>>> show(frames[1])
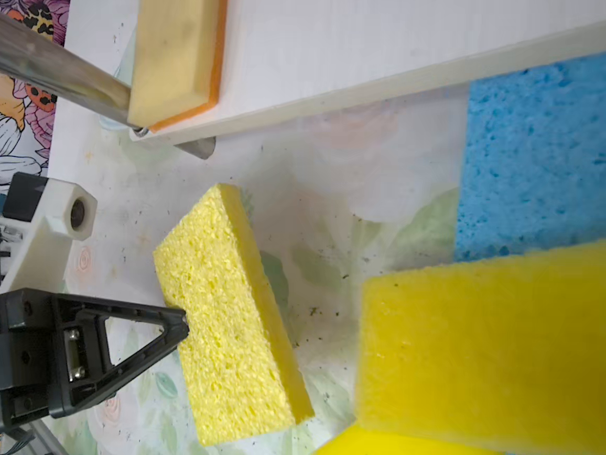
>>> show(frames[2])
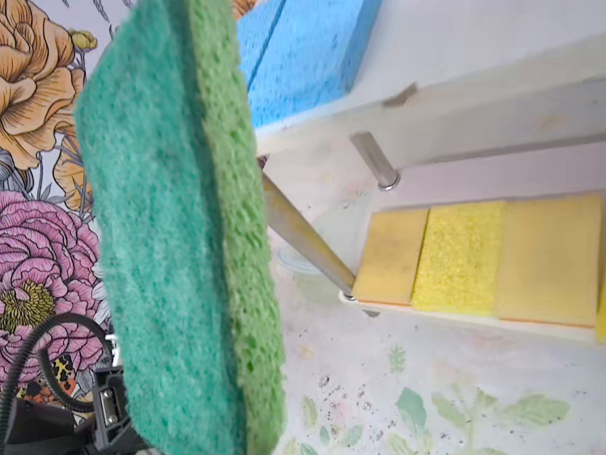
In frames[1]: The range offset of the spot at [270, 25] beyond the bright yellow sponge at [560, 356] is seventy-two millimetres.
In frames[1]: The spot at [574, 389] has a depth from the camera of one hundred twenty-four millimetres.
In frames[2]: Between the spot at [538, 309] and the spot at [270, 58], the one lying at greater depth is the spot at [538, 309].
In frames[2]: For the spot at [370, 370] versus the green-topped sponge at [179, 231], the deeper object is the spot at [370, 370].
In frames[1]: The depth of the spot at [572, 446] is one hundred nineteen millimetres.
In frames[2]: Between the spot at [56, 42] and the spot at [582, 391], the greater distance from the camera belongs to the spot at [56, 42].
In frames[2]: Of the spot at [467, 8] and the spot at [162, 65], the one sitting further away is the spot at [467, 8].
